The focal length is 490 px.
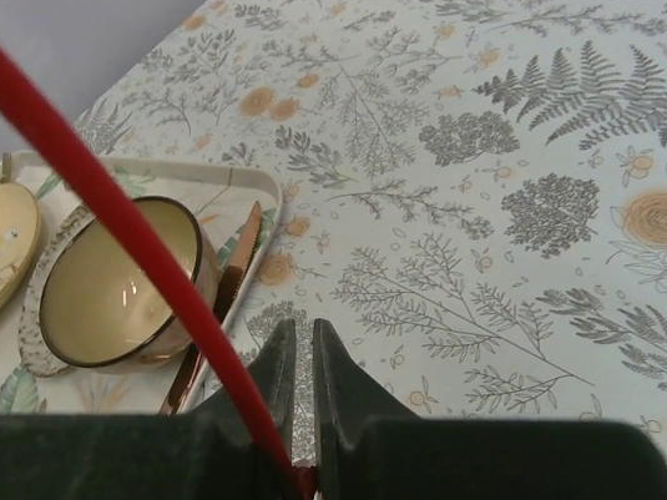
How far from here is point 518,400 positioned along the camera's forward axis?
0.266 meters

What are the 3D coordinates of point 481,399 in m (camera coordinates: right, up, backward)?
(0.082, -0.083, -0.273)

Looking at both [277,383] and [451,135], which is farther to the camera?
[451,135]

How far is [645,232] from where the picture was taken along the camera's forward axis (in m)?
0.291

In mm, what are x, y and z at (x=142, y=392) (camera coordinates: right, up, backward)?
(-140, -104, -348)

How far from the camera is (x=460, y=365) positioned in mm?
287

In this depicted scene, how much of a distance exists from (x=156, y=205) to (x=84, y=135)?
0.311m

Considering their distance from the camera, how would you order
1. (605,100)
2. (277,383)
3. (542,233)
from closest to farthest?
(277,383), (542,233), (605,100)

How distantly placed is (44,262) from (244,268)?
21.5cm

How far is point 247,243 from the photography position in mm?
385

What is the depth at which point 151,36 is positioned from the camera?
0.663 metres

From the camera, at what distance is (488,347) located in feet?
0.942

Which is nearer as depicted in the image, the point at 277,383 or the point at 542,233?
the point at 277,383

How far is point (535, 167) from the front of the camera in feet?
1.117

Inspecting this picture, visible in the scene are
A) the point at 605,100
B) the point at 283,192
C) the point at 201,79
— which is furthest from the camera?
the point at 201,79

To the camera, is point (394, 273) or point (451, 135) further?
point (451, 135)

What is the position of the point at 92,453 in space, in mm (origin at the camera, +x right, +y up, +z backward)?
(-16, -14, -31)

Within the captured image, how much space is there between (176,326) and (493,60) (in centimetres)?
32.2

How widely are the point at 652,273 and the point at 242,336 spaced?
10.19 inches

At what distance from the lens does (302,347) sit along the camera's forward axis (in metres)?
0.329

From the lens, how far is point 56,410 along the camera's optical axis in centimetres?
36.6

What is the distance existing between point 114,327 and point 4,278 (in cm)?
19.1

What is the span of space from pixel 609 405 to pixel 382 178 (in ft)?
0.702
